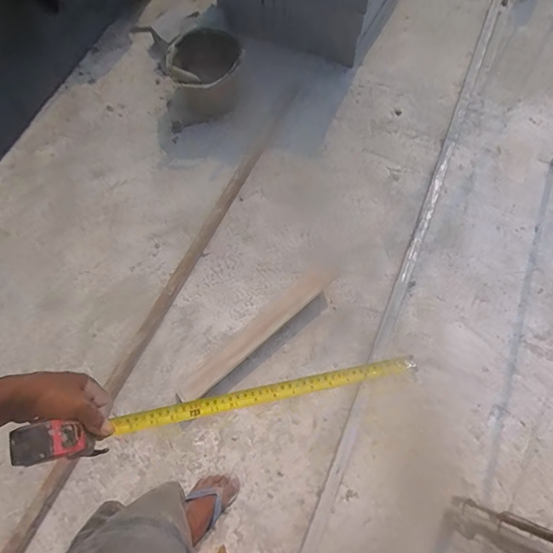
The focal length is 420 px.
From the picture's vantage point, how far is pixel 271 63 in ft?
5.015

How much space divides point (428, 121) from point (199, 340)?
1.155 meters

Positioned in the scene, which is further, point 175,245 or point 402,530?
point 175,245

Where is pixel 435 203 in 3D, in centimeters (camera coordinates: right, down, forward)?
(54.1, -24.7, 143.8)

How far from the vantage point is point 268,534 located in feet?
3.579

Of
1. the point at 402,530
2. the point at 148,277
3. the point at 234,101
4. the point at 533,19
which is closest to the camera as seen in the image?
the point at 402,530

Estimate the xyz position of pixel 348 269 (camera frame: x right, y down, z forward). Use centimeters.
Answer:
(23.1, -2.2, 135.7)

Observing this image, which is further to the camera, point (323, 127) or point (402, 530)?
point (323, 127)

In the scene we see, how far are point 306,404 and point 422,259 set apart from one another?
59.6 cm

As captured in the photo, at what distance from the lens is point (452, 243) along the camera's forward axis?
54.95 inches

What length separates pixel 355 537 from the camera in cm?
108.4

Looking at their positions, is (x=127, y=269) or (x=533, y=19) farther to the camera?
(x=533, y=19)

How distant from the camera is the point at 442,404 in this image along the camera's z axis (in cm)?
120.6

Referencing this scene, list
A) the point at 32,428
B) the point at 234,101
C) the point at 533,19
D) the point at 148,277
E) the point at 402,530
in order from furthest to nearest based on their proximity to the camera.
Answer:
the point at 533,19
the point at 234,101
the point at 148,277
the point at 402,530
the point at 32,428

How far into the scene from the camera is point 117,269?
1.375 m

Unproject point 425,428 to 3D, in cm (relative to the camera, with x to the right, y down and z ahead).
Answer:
(41.6, 42.6, 117.9)

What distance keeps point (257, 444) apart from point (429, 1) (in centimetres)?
191.8

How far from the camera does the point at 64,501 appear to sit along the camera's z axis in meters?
1.113

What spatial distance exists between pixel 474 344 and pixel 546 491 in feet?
1.337

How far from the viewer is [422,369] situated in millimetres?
1236

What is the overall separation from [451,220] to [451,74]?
25.73 inches

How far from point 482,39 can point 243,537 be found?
1.977 meters

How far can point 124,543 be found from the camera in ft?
1.886
